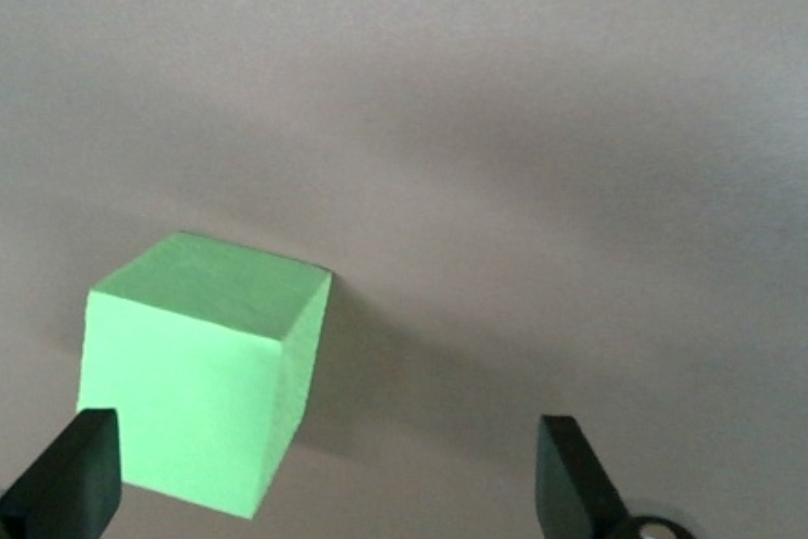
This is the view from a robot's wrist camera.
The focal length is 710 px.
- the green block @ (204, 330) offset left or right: Left: 1.5 in
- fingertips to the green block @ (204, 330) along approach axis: 1.6 in
